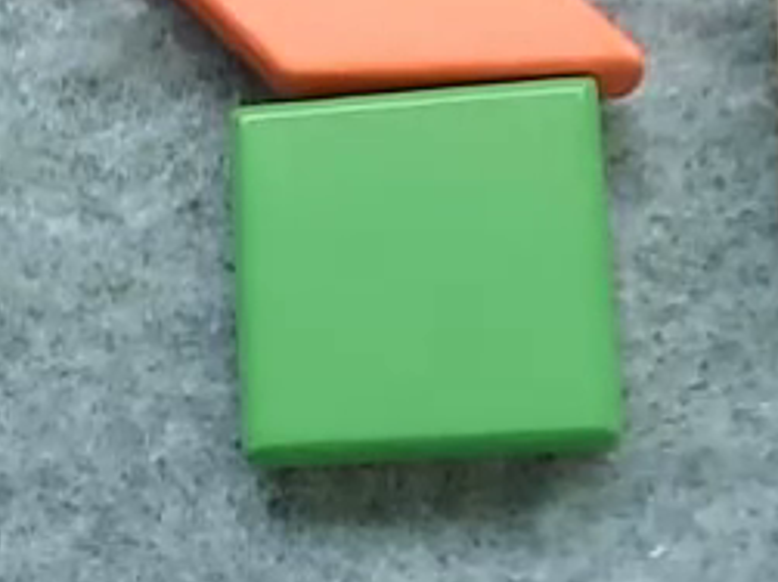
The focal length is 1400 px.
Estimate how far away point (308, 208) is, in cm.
13.2
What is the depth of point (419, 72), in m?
0.134
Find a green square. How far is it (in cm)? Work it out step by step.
Pixel: (426, 267)
Opposite edges: (239, 282), (607, 264)
Size in the image = √((607 − 239)² + (282 − 264)²) = 368 px
Real size ≈ 3.4 cm
Distance from the camera = focal length × real size ÷ size in the image = 1400 × 3.4 ÷ 368 = 12.9 cm
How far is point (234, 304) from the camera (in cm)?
14.3
